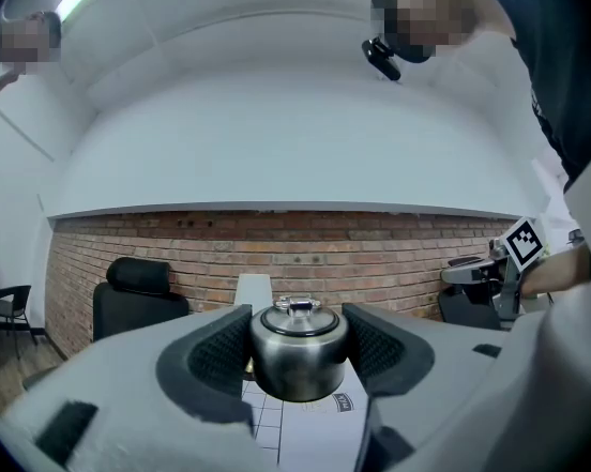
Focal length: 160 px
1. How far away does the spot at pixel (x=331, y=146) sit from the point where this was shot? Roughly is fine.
742 millimetres
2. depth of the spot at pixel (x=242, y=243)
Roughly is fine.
760 millimetres
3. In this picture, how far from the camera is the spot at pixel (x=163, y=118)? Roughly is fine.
873 millimetres
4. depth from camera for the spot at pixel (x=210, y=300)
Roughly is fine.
686 millimetres
